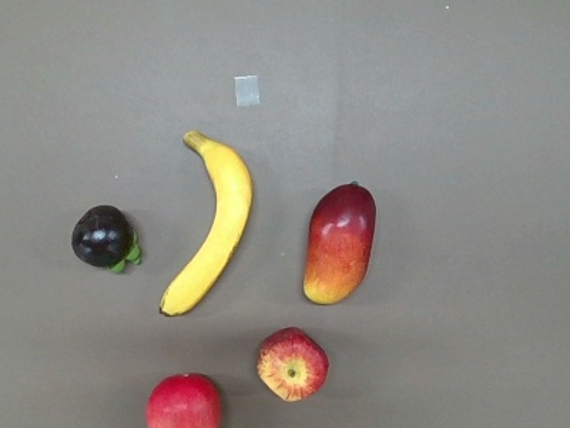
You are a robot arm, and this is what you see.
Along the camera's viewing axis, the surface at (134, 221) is 0.576 m out.
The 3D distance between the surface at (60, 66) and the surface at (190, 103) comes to 0.141 m.
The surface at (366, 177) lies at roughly 0.583 m from the camera.
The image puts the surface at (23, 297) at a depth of 0.573 m.
